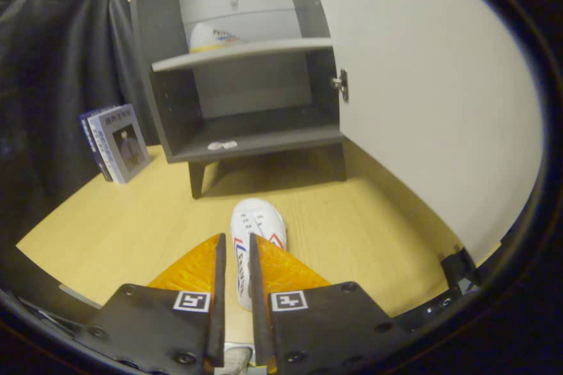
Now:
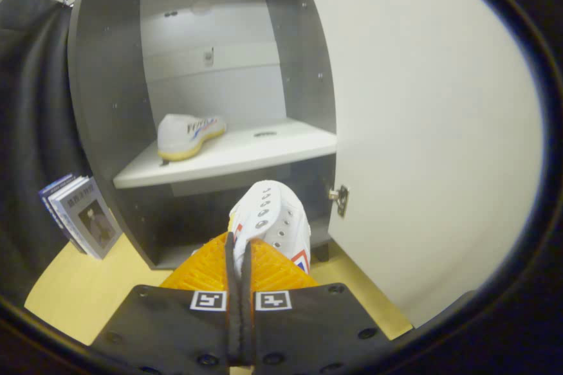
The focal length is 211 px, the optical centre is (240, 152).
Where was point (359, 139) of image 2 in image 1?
[343, 30]
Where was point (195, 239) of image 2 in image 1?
[215, 138]
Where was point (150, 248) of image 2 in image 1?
[172, 136]
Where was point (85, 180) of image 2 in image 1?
[123, 106]
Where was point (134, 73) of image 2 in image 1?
[174, 14]
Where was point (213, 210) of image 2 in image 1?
[236, 123]
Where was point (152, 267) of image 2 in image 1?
[170, 156]
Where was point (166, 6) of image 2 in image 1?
out of view
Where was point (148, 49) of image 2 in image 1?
[185, 1]
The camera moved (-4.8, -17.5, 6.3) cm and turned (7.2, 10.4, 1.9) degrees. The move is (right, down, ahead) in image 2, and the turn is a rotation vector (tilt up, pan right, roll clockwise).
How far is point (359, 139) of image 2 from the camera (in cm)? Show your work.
Match in image 1: (343, 30)
Lens distortion: too large to triangulate
Estimated depth ~ 24.2 cm
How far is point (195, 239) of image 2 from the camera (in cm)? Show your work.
Match in image 1: (215, 138)
Lens distortion: too large to triangulate
Estimated depth ~ 38.4 cm
